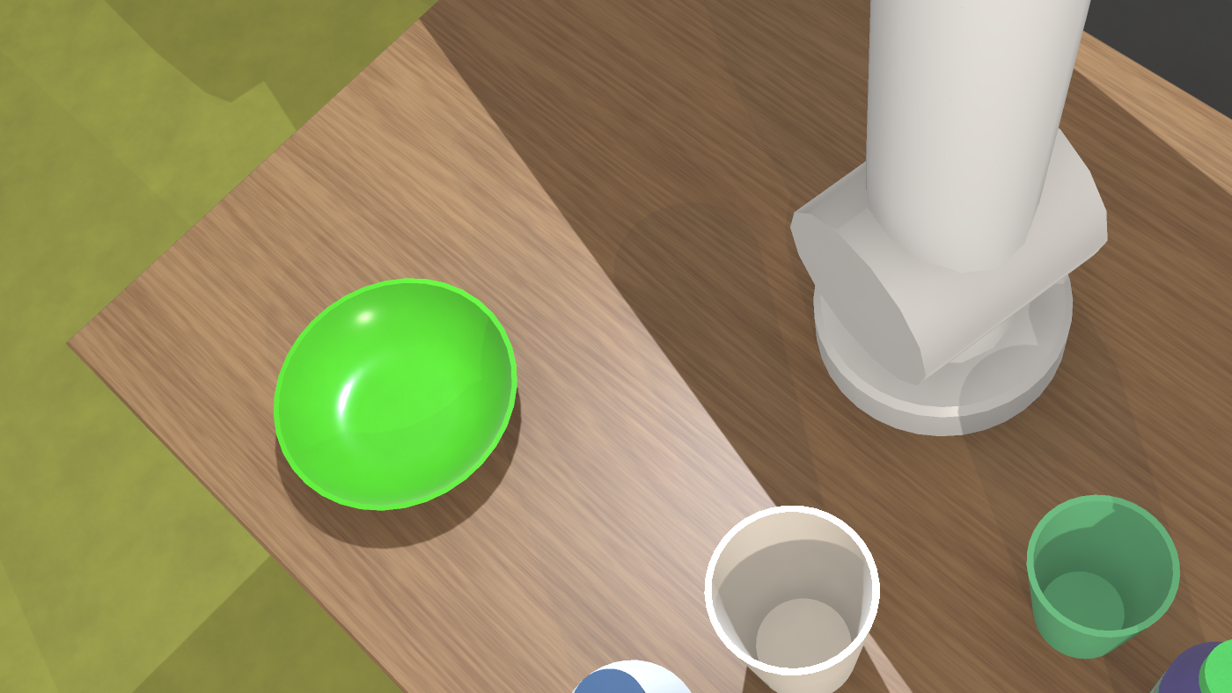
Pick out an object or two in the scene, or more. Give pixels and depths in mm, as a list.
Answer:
- bowl (395, 394): 860 mm

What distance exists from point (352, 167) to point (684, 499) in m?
0.31

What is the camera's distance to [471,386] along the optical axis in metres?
0.85

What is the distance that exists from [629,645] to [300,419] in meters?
0.23

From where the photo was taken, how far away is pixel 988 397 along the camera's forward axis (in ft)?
2.52

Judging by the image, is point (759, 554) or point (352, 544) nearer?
point (759, 554)

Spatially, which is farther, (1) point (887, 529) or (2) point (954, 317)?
(1) point (887, 529)

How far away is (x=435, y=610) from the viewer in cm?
80.6

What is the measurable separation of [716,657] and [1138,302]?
0.30 metres

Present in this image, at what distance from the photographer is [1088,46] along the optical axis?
886mm

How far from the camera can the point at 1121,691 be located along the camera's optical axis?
732 millimetres

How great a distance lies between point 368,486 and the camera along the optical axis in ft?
2.72

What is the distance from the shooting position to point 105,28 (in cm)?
196.4

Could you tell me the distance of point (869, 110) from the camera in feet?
2.08

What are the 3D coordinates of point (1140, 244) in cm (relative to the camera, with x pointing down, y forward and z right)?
(-5.6, 82.8, 28.8)

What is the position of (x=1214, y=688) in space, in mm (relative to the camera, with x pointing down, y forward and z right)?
(135, 593, 236)

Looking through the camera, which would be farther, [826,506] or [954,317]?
[826,506]

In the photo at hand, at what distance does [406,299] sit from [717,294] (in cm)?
17.8
